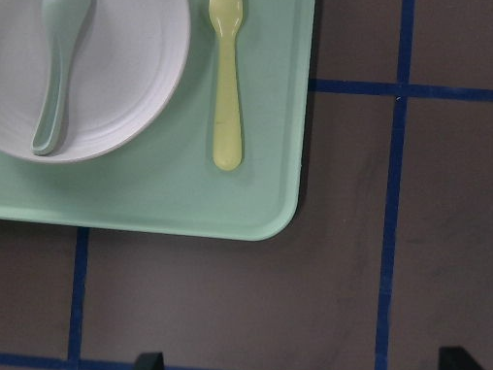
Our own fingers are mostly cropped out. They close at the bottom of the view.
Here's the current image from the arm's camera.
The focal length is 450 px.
Input: How far is the plate at (138, 50) from my fingertips?
Output: About 27.7 centimetres.
